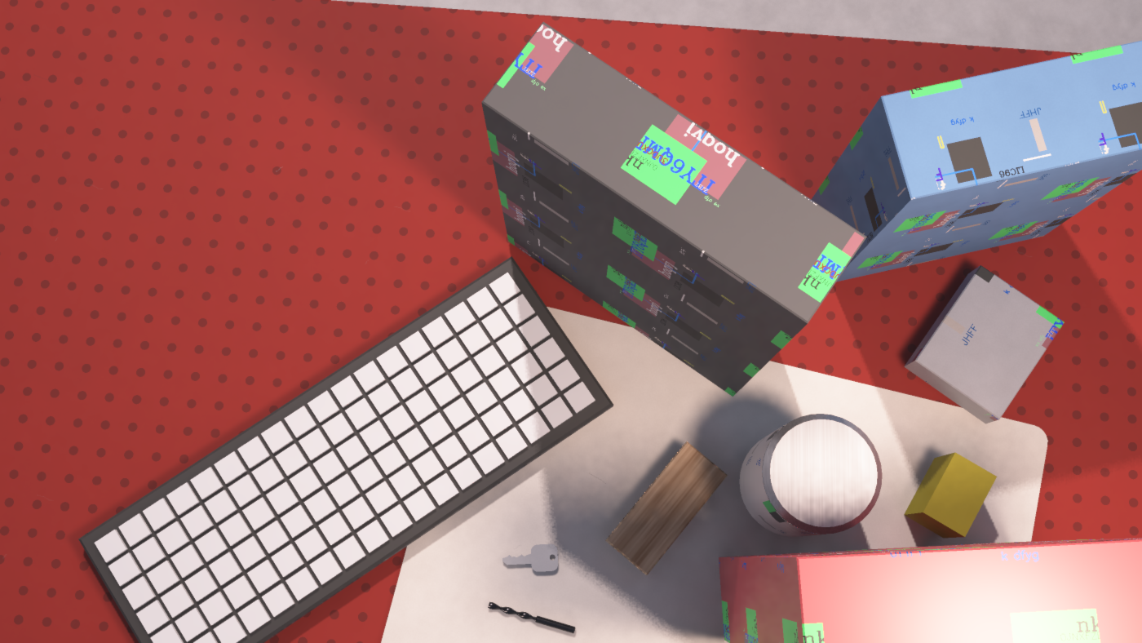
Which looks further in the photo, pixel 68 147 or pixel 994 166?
pixel 68 147

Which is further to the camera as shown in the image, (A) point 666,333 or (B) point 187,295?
(B) point 187,295

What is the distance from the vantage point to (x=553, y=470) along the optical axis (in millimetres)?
843

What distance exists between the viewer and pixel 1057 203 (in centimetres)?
77.1

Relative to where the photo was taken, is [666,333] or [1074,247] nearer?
[666,333]

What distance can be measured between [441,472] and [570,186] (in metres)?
0.275

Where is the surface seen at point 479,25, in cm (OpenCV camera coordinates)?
(-7.0, -22.5, 91.0)

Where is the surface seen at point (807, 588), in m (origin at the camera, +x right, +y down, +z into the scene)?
(0.107, 0.121, 0.542)

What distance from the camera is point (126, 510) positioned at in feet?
2.702

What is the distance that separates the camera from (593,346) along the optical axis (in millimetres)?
860

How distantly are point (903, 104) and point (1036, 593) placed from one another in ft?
0.928

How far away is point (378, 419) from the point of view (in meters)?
0.836

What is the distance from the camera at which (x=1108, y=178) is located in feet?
2.394

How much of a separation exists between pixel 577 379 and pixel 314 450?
0.189 m

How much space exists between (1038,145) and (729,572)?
12.77 inches

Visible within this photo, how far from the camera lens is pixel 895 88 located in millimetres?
900

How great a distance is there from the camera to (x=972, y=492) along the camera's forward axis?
0.794m
